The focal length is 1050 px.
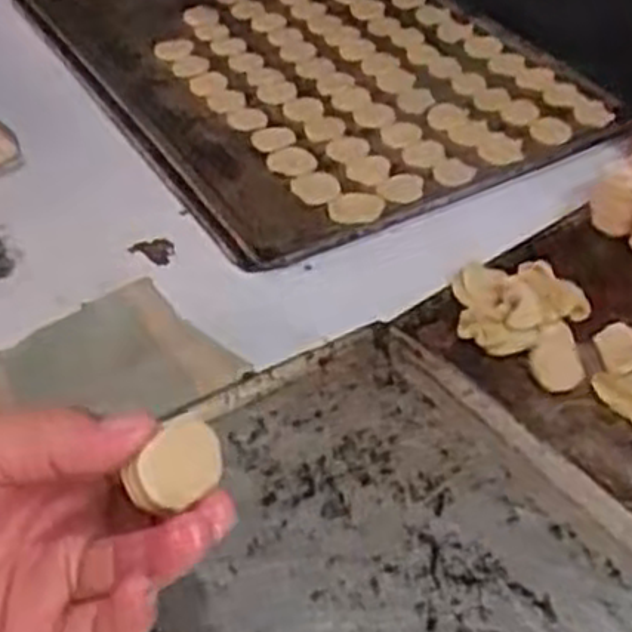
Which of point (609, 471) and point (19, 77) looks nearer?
point (609, 471)

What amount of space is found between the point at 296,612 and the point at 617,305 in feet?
0.99

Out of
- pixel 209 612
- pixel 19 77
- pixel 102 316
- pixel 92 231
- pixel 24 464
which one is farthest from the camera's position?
pixel 19 77

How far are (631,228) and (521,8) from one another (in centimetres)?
32.6

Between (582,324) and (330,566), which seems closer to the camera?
(330,566)

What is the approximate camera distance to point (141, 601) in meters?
0.32

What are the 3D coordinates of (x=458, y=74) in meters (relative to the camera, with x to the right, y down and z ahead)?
(0.117, -0.198, 0.847)

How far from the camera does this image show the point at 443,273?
2.175ft

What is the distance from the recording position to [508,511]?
491 mm

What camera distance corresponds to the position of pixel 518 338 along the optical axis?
61.2cm

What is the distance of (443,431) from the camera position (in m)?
0.53

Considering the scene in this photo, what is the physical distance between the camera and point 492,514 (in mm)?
490

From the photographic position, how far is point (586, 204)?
71.0 centimetres

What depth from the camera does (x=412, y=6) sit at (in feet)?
3.04

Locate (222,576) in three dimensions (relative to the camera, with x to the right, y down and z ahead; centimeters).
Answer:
(-4.0, 11.0, 46.6)

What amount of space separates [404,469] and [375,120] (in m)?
0.35

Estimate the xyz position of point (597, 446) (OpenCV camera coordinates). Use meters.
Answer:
(0.149, 0.068, 0.563)

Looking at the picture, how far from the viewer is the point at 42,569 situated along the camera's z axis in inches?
14.29

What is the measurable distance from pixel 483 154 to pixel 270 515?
1.195 feet

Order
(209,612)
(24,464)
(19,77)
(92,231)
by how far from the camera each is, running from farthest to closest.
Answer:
(19,77) > (92,231) > (209,612) > (24,464)

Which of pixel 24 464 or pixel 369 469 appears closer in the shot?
pixel 24 464

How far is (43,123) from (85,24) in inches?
7.95

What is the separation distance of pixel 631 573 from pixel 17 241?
41.9cm
